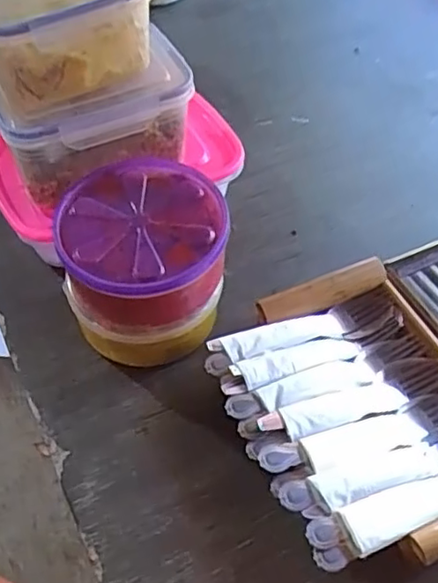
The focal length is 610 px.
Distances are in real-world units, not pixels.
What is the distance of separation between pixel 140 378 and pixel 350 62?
538 millimetres

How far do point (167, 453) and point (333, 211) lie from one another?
0.33 meters

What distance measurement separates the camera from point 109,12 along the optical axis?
490 millimetres

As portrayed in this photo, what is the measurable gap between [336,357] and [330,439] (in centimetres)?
8.4

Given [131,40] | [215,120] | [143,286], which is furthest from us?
[215,120]

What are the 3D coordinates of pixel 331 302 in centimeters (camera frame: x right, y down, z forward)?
(10.2, 1.1, 57.1)

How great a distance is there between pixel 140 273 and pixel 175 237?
48 mm

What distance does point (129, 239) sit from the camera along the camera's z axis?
0.48m

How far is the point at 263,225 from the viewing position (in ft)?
2.21

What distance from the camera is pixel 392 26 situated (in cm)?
88.8

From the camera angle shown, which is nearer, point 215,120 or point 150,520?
point 150,520

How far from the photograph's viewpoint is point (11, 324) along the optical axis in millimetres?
583

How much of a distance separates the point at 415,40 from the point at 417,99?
13.8 centimetres

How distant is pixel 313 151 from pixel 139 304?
1.192ft

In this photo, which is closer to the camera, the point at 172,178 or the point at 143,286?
the point at 143,286

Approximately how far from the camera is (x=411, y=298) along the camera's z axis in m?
0.59

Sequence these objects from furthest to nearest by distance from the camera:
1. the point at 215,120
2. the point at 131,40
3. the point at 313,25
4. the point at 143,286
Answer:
1. the point at 313,25
2. the point at 215,120
3. the point at 131,40
4. the point at 143,286

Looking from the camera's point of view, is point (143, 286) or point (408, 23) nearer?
point (143, 286)

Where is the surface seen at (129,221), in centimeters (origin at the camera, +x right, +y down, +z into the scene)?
(-7.3, -5.6, 49.9)

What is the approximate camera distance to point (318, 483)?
450 mm

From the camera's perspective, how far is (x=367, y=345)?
0.55m

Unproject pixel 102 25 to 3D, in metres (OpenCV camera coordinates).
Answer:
(-0.093, -0.210, 0.497)

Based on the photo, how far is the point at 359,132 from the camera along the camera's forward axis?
761mm
